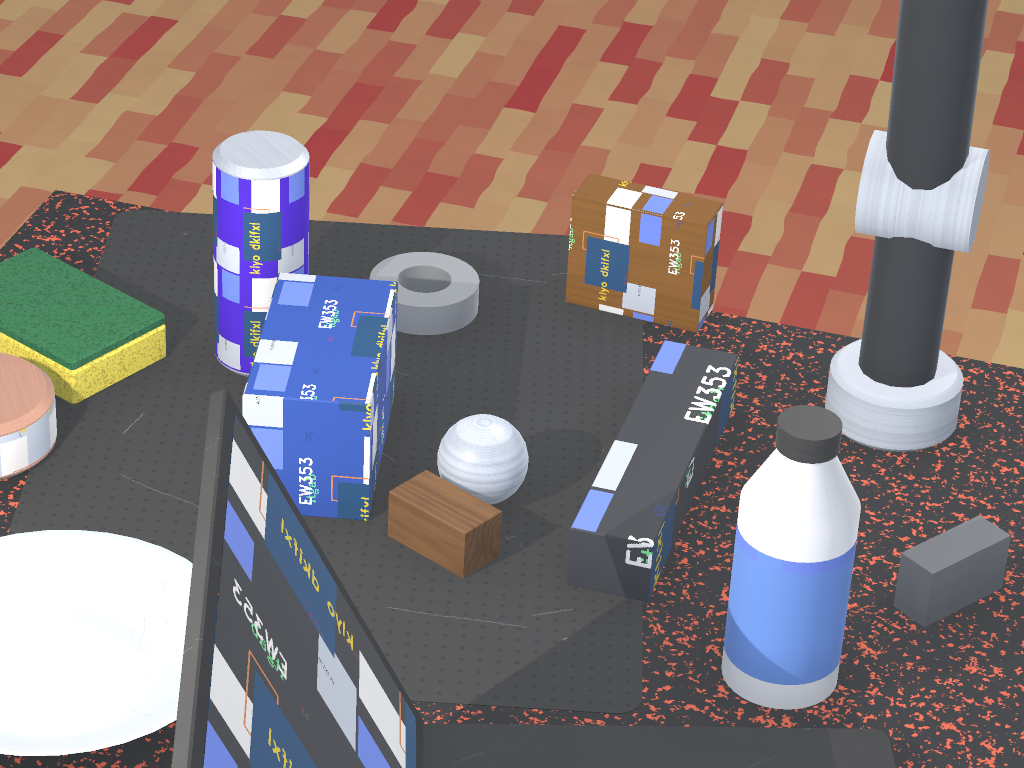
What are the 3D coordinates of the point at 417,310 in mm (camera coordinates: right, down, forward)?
(-55, -43, 1601)

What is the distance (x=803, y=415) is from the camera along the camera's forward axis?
1283mm

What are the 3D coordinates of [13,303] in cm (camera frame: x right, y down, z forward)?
(-28.2, -4.6, 156.3)

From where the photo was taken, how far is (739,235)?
3.318 meters

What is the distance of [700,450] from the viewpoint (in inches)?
57.88

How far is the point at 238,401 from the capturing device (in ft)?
5.055

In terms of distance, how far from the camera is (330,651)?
3.914 feet

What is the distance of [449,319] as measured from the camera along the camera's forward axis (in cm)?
160.9

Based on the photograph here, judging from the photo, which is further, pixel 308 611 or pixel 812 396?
pixel 812 396

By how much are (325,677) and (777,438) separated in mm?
250

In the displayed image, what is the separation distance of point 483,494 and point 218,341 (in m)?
0.208

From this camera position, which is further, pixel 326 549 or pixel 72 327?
pixel 72 327

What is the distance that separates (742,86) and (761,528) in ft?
7.965

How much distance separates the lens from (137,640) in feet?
4.424

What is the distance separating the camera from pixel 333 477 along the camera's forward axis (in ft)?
4.708

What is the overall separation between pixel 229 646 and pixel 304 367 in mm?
384

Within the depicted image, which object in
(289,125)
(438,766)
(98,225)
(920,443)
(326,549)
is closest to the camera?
(438,766)
